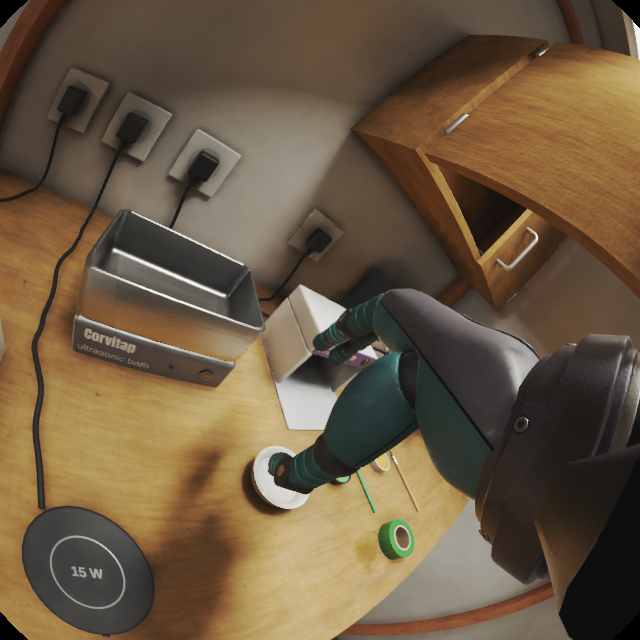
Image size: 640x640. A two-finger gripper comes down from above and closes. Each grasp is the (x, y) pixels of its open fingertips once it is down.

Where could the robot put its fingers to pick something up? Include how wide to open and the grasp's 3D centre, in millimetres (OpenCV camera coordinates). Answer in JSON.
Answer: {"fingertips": [[387, 515], [401, 564]], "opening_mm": 83, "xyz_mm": [104, 307, 262]}

